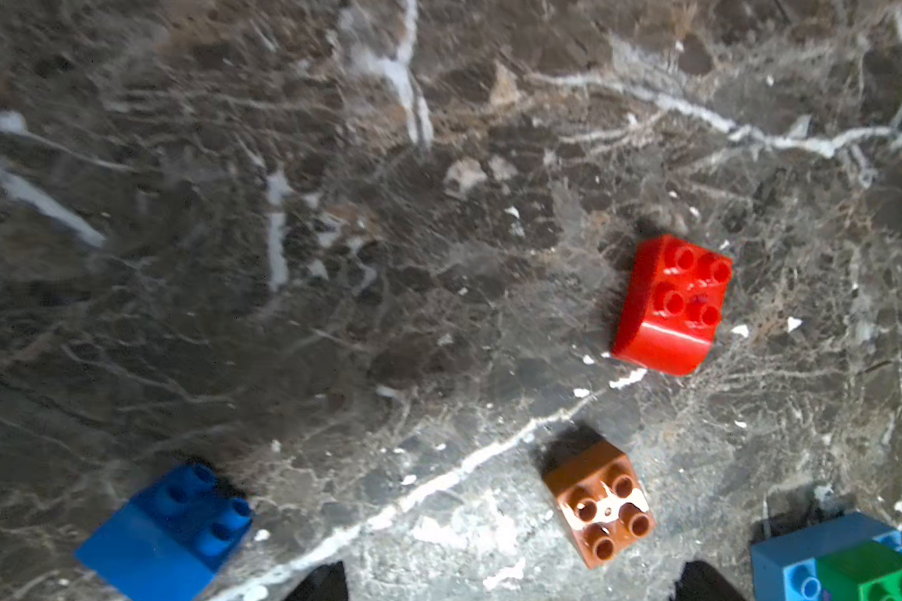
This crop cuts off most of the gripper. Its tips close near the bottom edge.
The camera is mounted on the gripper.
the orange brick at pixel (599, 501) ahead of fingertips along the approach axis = 2.2 inches
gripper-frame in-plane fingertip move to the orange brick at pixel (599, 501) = 1.4 inches right; 1.5 inches down
